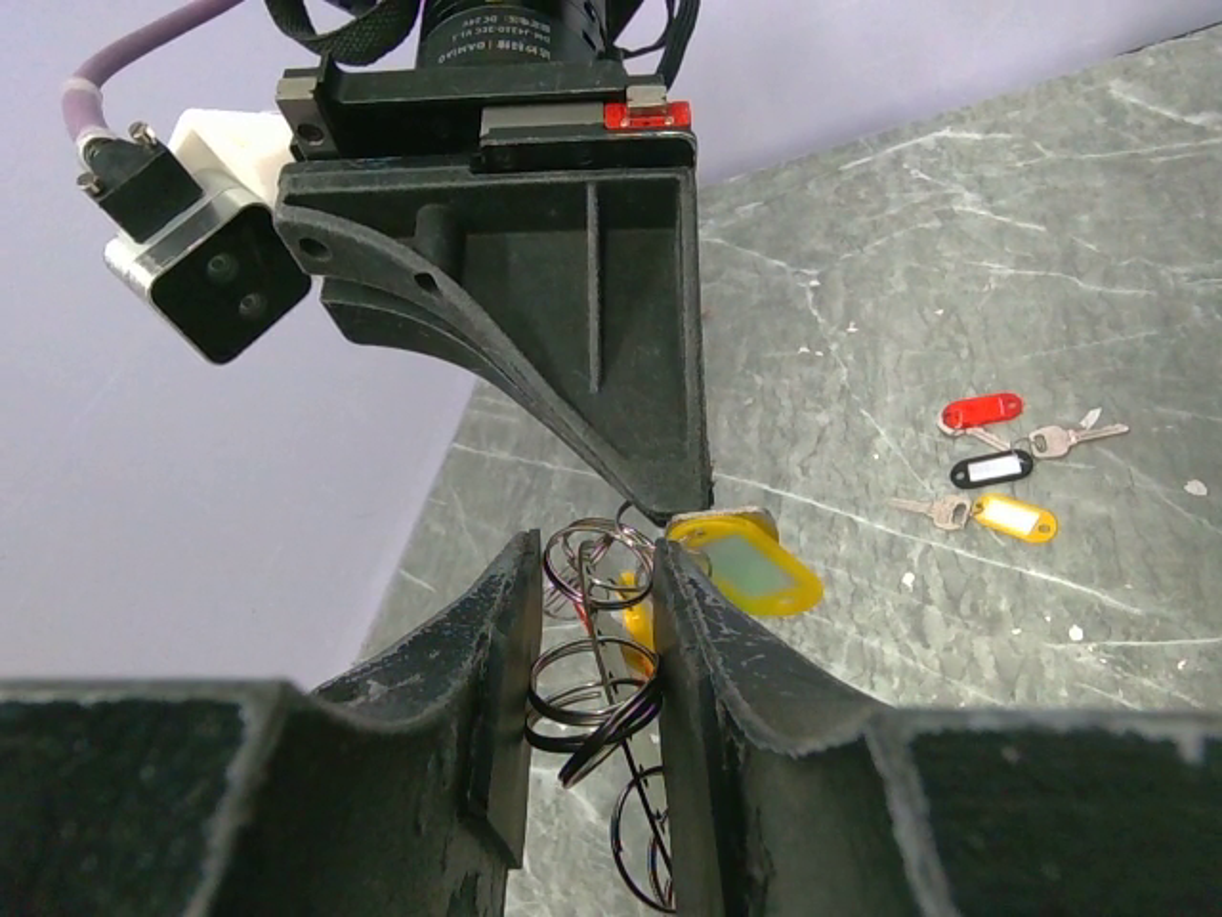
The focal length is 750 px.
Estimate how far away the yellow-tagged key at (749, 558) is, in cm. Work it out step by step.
Real size ≈ 3.1 cm
Endpoints: (705, 512), (802, 613)
Size in pixels = √((802 − 705)² + (613 − 512)²) = 140 px
Distance from the camera = focal length × real size / size in pixels = 750 × 3.1 / 140 = 16.6 cm
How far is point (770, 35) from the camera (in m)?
0.729
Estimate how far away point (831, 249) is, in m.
0.675
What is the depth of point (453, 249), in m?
0.180
